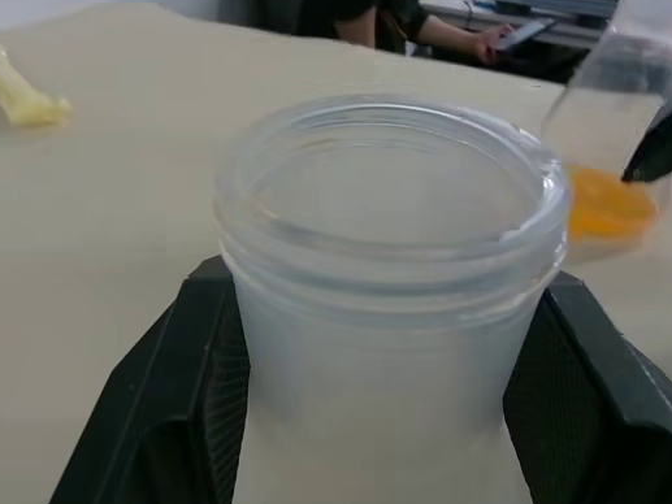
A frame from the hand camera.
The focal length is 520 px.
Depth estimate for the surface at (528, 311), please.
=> Approximately 2.7 inches.
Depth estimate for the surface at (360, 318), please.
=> Approximately 2.4 inches.
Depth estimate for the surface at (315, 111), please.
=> Approximately 3.4 inches.
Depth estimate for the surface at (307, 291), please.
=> Approximately 2.5 inches.
